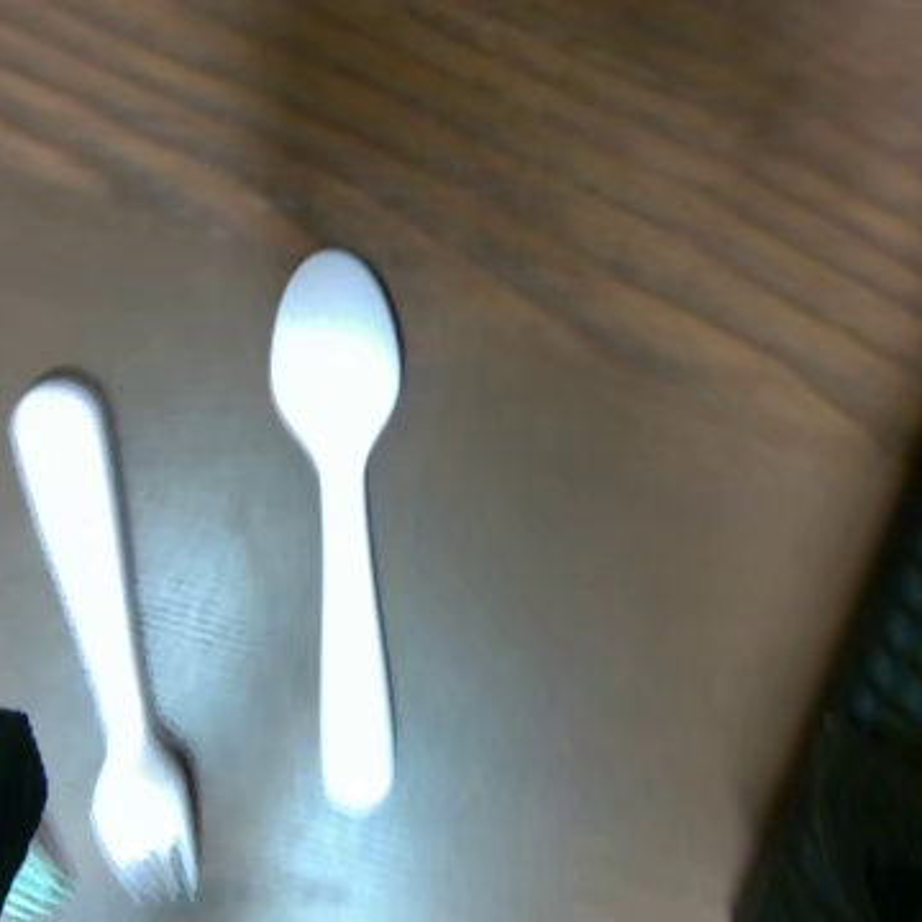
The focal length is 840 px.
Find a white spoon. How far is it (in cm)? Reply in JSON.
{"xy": [334, 362], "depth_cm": 21.8}
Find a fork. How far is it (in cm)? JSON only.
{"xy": [60, 418], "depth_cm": 21.9}
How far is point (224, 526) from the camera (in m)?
0.232
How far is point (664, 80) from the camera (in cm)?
21.4
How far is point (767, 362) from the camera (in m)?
0.233
